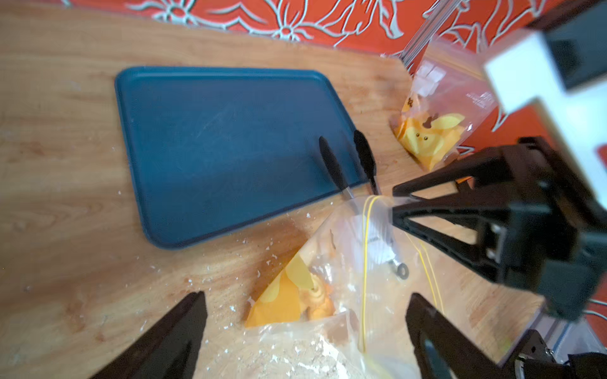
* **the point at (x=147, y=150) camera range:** 279 millimetres.
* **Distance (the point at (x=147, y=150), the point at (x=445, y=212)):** 340 millimetres.
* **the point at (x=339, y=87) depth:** 510 millimetres.
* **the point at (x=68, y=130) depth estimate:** 256 millimetres.
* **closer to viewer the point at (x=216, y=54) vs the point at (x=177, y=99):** The point at (x=177, y=99).
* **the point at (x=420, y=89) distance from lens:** 475 millimetres.
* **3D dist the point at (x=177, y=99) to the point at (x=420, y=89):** 482 millimetres.
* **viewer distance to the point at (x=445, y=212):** 156 millimetres.
